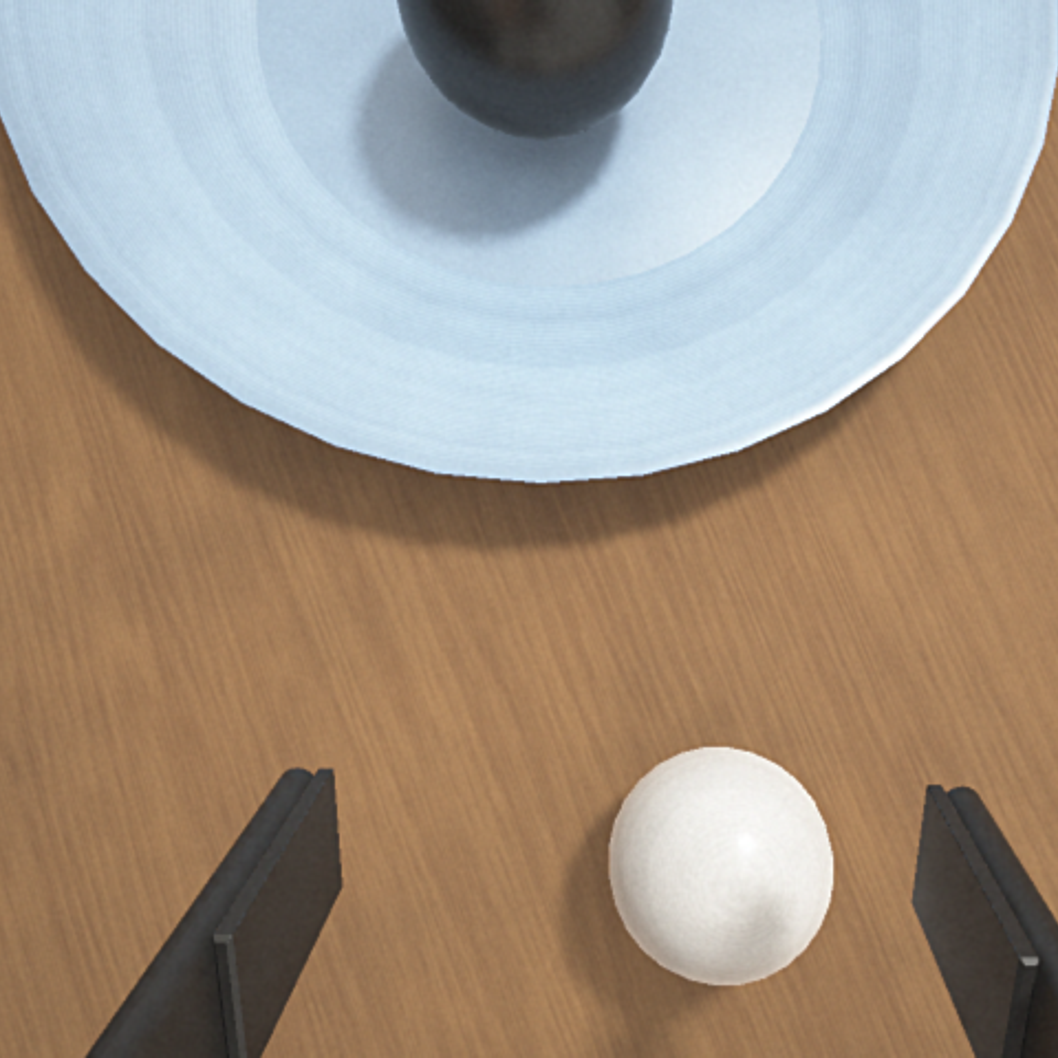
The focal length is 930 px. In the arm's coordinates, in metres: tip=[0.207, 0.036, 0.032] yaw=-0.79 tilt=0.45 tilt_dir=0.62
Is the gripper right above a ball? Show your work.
Ball: at (721, 867)
Where the gripper would land: (601, 772)
Offset right in the image ≈ 0.019 m
Offset up in the image ≈ -0.011 m
Image right, in the arm's axes = (cos(yaw), sin(yaw)) = (cos(-0.79), sin(-0.79)) = (0.704, -0.710)
Image up, in the arm's axes = (-sin(yaw), cos(yaw)) = (0.710, 0.704)
Move = offset right * image right + offset up * image up = 0.019 * (0.704, -0.710) + (-0.011) * (0.710, 0.704) = (0.006, -0.021) m
Target = tip + move = (0.207, 0.036) + (0.006, -0.021) = (0.213, 0.015) m
Distance to move = sqrt(0.006^2 + (-0.021)^2) = 0.022 m
Lined up (within 0.02 m)? 0.022 >= 0.02, so no
